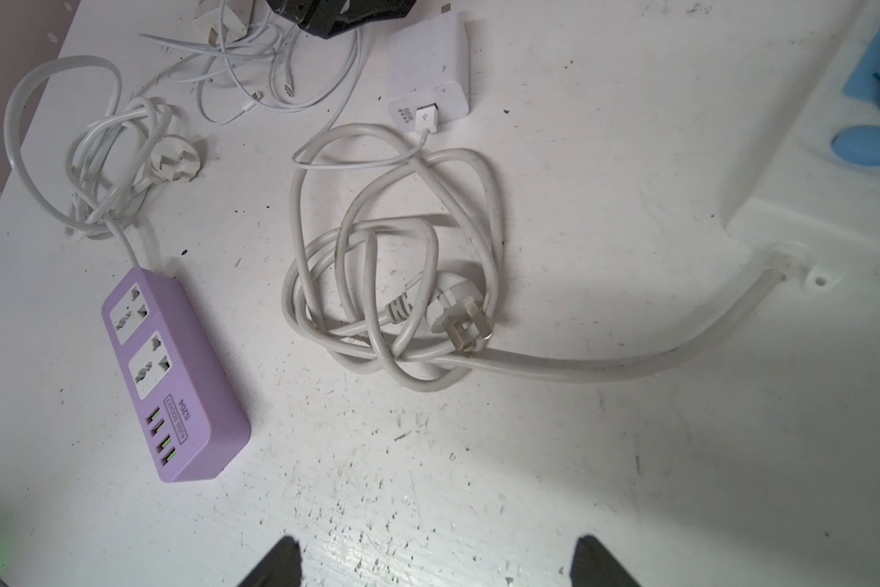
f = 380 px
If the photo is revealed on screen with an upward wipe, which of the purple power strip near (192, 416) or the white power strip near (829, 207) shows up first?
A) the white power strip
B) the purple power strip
B) the purple power strip
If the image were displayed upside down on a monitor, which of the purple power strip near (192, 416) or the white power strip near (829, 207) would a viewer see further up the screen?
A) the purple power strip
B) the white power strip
A) the purple power strip
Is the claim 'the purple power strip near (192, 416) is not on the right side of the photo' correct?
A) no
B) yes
B) yes
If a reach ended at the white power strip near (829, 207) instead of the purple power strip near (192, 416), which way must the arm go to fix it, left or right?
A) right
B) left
B) left
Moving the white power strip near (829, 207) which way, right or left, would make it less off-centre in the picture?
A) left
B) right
A) left
